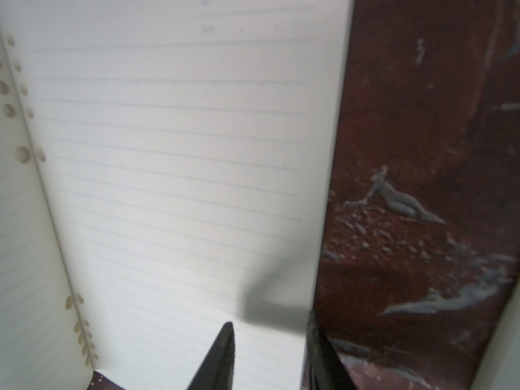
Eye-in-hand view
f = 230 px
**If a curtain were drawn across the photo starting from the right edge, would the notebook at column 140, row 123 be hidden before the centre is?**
No.

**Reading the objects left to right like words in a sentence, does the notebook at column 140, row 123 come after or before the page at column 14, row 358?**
After.

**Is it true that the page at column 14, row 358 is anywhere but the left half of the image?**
No.

